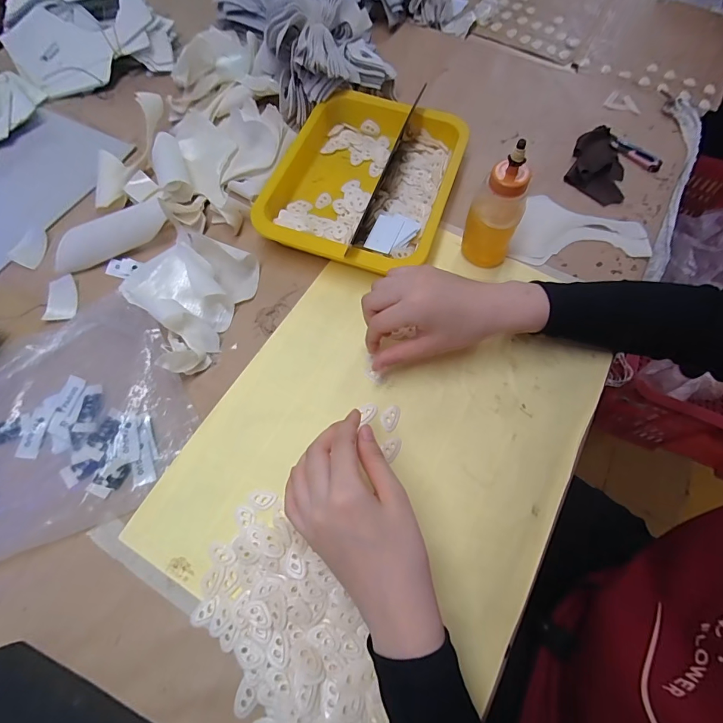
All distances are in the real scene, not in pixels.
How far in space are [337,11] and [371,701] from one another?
2.305 feet

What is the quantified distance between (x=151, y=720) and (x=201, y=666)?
42mm

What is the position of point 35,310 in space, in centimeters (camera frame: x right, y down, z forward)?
(-34.0, -5.3, 41.2)

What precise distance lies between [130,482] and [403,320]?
0.279 m

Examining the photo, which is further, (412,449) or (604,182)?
(604,182)

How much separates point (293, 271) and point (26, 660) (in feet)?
1.283

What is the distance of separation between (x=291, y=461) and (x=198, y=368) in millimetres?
130

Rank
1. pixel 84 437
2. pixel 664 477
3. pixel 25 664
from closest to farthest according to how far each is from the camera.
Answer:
pixel 25 664
pixel 84 437
pixel 664 477

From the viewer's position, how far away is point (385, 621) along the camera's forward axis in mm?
237

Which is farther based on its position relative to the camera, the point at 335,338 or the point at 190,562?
the point at 335,338

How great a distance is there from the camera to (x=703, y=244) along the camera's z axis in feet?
2.352

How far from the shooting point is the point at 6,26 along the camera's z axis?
0.558 meters

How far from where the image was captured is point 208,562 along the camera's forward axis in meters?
0.324

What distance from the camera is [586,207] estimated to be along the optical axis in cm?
46.9

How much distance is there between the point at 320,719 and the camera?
0.910 feet

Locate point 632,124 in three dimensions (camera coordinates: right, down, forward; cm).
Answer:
(36.6, -31.9, 51.6)

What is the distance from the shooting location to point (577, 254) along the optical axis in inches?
17.46

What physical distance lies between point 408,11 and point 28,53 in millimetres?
556

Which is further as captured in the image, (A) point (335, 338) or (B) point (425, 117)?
(B) point (425, 117)

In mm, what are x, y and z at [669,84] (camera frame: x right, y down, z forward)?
(485, -436, 602)

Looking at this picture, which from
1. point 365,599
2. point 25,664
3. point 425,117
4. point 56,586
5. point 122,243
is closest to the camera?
point 365,599

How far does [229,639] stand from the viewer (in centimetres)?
29.9

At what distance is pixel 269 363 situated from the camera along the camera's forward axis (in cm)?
39.1
